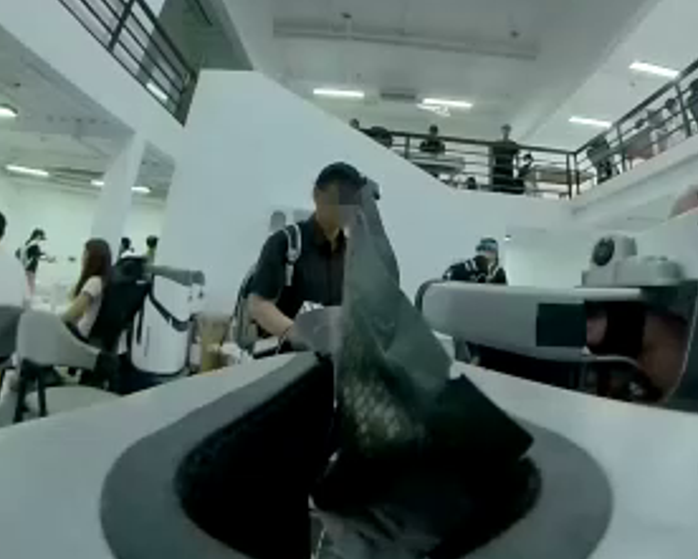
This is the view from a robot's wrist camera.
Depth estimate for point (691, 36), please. Estimated at 4478mm.
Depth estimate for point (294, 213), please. Estimated at 4403mm.
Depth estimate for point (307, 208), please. Estimated at 4403mm.
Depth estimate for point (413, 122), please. Estimated at 8805mm.
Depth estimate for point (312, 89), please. Estimated at 8317mm.
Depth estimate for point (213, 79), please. Estimated at 4465mm.
